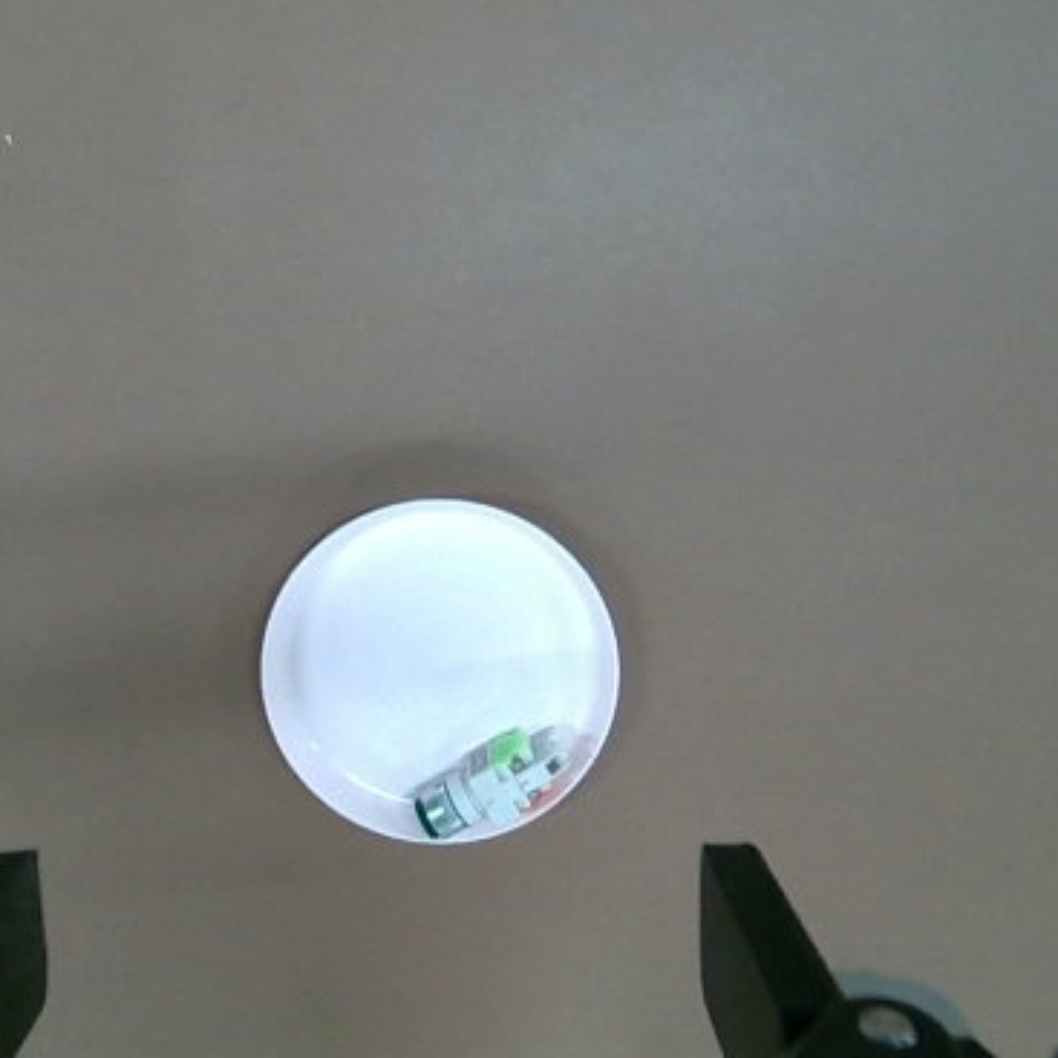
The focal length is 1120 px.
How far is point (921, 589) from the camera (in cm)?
58.2
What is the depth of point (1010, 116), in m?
0.547
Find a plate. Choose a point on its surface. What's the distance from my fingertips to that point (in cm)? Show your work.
Where the fingertips would meet: at (371, 869), depth ≈ 16.4 cm
Plate: at (442, 624), depth ≈ 58.6 cm
Ahead = object depth - fingertip depth = 58.6 - 16.4 = 42.2 cm
Right of the fingertips ≈ 0.9 cm
Down from the fingertips ≈ 2.5 cm
Total distance = sqrt(ahead^2 + right^2 + down^2) = sqrt(42.2^2 + 0.9^2 + 2.5^2) = 42.3 cm
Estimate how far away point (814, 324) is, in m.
0.563
